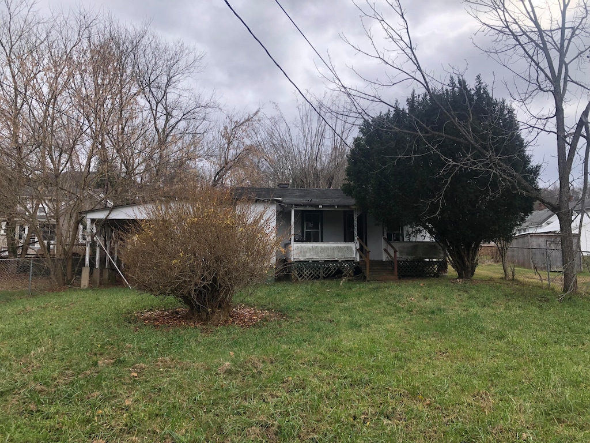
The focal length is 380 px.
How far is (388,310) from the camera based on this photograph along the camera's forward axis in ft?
27.6

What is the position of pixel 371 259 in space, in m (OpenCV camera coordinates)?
(3.31, 1.66, 16.28)

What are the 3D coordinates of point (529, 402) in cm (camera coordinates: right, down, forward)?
(235, 181, 376)

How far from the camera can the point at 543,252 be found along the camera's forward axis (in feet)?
63.3

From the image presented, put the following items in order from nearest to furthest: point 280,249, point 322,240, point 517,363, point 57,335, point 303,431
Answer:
point 303,431
point 517,363
point 57,335
point 280,249
point 322,240

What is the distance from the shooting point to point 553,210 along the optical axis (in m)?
9.77

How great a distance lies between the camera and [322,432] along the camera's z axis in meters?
3.33

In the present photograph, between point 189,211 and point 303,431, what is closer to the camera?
point 303,431

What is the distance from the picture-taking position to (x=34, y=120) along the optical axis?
1262 cm

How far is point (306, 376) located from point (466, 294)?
752cm

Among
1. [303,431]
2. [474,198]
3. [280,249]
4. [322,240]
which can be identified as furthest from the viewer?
[322,240]

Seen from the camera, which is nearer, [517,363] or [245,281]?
[517,363]

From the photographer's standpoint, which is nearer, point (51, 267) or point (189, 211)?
point (189, 211)

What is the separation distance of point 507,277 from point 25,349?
15.4m

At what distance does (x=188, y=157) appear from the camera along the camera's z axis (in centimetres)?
1783

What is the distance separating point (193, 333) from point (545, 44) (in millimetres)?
10988

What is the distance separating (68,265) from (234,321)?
370 inches

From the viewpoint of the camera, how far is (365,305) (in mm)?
9086

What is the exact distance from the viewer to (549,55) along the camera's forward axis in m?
9.79

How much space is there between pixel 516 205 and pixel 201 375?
11.4m

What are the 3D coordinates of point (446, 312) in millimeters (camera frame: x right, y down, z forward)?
(3211, 1939, 7969)

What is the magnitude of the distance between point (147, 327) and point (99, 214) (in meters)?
7.78

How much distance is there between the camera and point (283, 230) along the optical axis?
1653cm
